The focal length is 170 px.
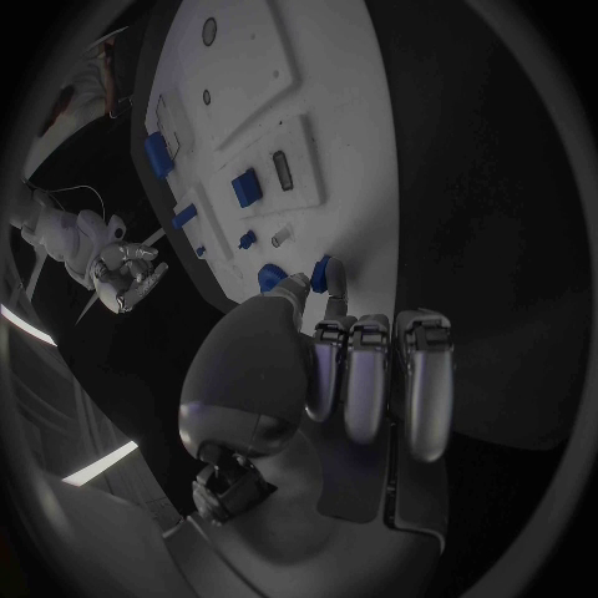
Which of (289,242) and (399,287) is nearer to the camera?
(399,287)

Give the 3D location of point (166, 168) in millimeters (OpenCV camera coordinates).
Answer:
(-227, -175, 198)

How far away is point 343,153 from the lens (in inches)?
3.57

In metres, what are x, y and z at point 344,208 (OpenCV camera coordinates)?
(0.031, -0.053, 0.115)

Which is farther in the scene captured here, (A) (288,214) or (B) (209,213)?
(B) (209,213)

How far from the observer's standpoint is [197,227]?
0.263 metres

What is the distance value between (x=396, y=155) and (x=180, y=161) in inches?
11.70

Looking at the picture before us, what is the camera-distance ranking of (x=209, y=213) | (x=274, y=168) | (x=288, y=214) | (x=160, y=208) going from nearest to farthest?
(x=274, y=168), (x=288, y=214), (x=209, y=213), (x=160, y=208)

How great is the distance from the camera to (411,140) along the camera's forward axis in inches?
2.64

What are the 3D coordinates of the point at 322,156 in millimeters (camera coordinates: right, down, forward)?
(13, -77, 99)

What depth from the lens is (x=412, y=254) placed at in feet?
0.351

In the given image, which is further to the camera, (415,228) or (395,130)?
(415,228)

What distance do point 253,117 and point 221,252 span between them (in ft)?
0.640

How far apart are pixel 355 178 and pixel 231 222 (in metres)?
0.179

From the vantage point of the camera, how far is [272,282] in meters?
0.215

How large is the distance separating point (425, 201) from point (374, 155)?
1.52 inches

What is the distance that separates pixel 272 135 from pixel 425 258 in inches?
5.10

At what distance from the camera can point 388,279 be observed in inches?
5.00

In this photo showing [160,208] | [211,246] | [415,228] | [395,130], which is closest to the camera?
[395,130]

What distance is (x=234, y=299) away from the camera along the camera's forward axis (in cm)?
42.2

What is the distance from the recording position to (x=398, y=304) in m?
0.140

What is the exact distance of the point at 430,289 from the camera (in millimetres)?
111

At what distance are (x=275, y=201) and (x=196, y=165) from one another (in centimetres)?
15.4
